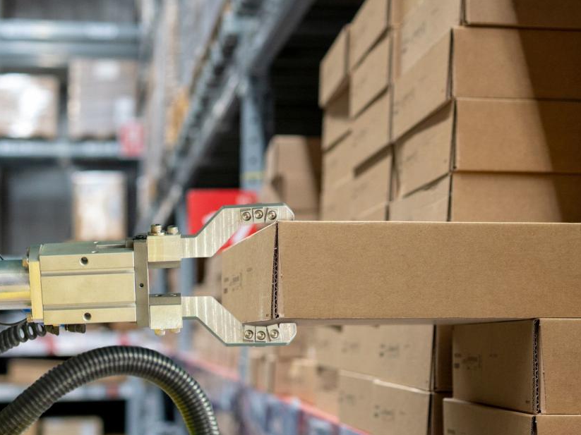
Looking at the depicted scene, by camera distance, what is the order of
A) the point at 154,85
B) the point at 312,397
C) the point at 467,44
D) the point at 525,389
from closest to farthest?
the point at 525,389 < the point at 467,44 < the point at 312,397 < the point at 154,85

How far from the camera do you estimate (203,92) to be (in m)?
3.28

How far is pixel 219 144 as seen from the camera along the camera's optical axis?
3.79 metres

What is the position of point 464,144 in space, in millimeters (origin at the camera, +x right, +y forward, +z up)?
(213, 1133, 89)

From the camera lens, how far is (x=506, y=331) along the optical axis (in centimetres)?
97

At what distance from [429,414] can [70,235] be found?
7.24 meters

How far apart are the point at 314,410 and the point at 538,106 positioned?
1.00 meters

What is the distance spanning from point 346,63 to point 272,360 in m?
0.83

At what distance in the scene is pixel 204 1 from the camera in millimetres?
3275

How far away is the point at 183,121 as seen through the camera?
3.80 metres

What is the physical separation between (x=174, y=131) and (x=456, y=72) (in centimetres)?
322

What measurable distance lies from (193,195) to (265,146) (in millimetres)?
306

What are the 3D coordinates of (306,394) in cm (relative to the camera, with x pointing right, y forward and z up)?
(4, 215, -42)

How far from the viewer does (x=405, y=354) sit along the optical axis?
4.22 feet

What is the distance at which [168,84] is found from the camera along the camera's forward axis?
481 centimetres

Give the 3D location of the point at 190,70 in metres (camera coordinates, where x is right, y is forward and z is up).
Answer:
(-0.42, 3.79, 0.61)

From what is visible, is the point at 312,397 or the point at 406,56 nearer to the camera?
the point at 406,56

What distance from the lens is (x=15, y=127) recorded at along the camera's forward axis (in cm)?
747

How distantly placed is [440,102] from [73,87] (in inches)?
263

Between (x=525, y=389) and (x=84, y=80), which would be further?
(x=84, y=80)

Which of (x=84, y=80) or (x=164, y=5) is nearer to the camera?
(x=164, y=5)

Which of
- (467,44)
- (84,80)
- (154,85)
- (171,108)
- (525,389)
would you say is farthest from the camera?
(84,80)

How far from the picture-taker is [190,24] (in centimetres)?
382
